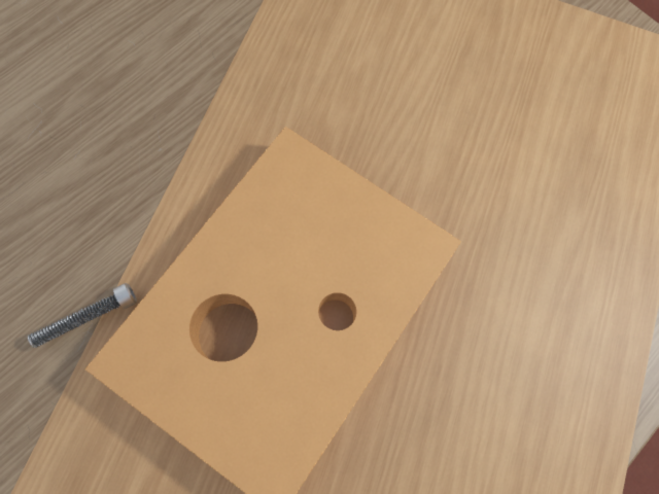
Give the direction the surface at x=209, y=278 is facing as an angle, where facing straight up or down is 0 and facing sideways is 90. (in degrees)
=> ~0°
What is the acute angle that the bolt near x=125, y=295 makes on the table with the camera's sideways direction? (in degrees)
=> ~29°
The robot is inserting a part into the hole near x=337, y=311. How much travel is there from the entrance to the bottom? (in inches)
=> ~1 in
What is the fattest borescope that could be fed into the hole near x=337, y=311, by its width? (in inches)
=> ~1 in
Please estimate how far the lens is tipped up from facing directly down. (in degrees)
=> ~17°
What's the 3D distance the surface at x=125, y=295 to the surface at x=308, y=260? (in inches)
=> ~5 in
